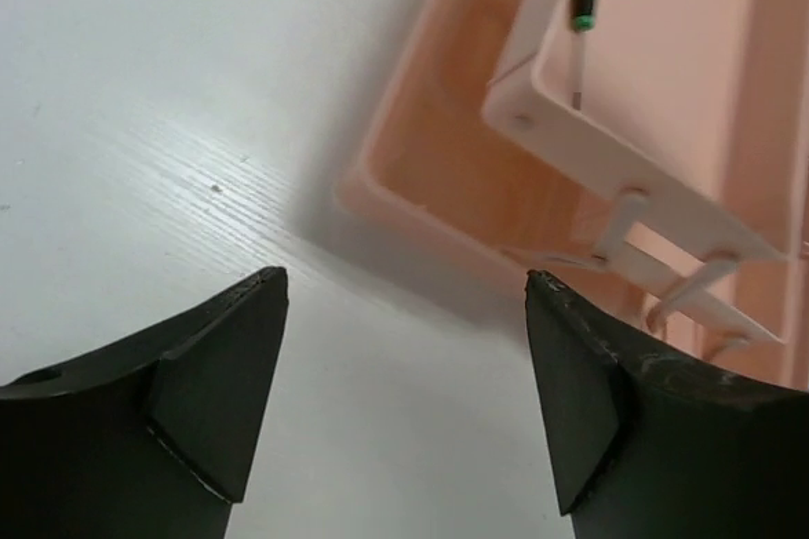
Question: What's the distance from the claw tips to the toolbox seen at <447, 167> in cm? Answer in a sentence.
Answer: The fingertips are 31.7cm from the toolbox seen at <447, 167>.

